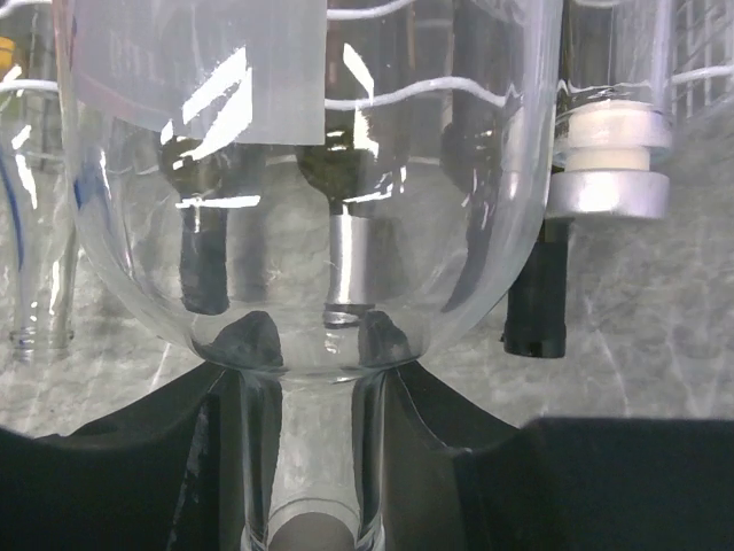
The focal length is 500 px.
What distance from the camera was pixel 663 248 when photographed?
29.6 centimetres

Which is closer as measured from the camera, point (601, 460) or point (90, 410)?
point (601, 460)

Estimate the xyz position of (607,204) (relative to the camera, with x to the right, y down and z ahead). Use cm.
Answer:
(6.8, -2.0, 14.5)

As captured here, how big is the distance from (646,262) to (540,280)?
0.294ft

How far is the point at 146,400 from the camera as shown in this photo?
0.088 meters

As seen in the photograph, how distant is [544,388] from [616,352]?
4.6cm

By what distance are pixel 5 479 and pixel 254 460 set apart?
8.3 centimetres

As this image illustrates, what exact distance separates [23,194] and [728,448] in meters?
0.393

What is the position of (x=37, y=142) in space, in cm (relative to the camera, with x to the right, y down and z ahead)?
(-21.9, -8.8, 31.4)

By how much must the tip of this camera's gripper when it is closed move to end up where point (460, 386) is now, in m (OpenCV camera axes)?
(0.070, 0.047, 0.150)

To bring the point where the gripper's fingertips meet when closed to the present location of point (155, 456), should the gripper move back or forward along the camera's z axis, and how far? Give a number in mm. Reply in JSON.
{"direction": "back", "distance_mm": 90}

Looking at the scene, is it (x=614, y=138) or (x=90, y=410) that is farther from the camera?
(x=90, y=410)

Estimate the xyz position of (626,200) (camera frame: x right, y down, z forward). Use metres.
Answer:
(0.072, -0.021, 0.142)

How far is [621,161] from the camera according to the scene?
0.472ft

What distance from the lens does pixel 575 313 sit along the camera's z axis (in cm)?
29.7

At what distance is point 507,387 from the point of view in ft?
0.974

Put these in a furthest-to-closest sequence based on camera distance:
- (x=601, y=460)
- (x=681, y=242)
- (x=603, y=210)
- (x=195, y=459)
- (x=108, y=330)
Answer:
(x=108, y=330)
(x=681, y=242)
(x=603, y=210)
(x=195, y=459)
(x=601, y=460)

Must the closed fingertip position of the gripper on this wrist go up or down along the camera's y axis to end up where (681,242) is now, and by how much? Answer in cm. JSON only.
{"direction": "up", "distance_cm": 3.7}

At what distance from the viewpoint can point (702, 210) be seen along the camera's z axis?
0.296m

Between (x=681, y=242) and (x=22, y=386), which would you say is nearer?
(x=681, y=242)

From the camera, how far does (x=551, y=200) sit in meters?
0.152

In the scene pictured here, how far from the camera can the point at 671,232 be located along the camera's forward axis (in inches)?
11.65

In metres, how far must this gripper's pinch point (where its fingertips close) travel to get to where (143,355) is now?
0.212

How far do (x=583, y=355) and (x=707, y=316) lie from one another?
0.235 feet

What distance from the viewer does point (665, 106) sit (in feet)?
0.473

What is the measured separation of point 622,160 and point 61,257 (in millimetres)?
329

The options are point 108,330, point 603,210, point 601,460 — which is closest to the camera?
point 601,460
